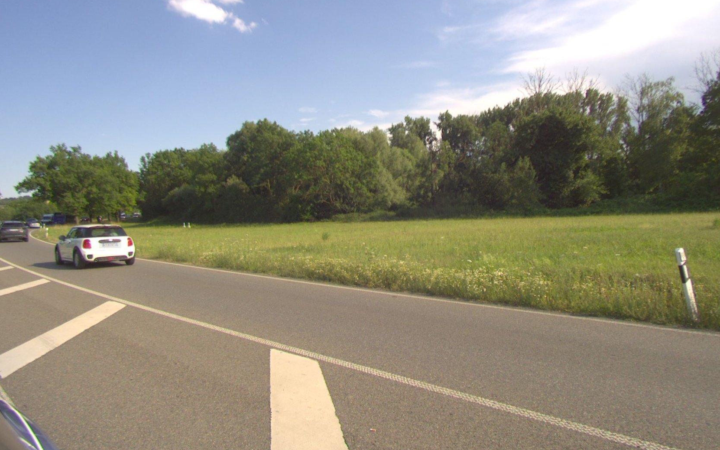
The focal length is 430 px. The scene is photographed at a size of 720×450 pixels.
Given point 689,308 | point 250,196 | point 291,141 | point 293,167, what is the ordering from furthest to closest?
1. point 250,196
2. point 291,141
3. point 293,167
4. point 689,308

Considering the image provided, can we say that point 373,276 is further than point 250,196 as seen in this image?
No

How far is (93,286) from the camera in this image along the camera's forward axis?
35.1 feet

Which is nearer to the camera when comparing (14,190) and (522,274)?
(522,274)

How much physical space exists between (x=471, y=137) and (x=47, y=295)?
56.9 m

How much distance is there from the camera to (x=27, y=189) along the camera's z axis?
78413 millimetres

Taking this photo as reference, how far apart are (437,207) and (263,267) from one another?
144 feet

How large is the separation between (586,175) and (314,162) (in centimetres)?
3526

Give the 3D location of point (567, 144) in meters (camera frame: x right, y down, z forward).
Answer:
(23.68, -9.00, 48.50)

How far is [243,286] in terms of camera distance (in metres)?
10.1

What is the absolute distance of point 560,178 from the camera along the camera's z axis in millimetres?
48526

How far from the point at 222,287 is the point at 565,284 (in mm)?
7187

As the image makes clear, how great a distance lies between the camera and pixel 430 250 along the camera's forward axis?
12.9 metres

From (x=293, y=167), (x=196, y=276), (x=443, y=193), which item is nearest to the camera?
(x=196, y=276)

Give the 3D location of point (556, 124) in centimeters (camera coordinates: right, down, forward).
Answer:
(2236, -1112, 4819)

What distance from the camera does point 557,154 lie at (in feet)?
160

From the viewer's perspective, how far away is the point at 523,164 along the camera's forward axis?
1853 inches

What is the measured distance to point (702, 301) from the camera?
5856mm

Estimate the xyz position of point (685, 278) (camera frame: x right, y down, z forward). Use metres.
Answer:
(5.00, 0.80, 6.49)

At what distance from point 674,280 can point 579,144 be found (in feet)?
143

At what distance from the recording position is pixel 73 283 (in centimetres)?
1134

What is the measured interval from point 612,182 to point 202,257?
176 feet

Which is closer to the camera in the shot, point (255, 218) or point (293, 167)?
point (293, 167)
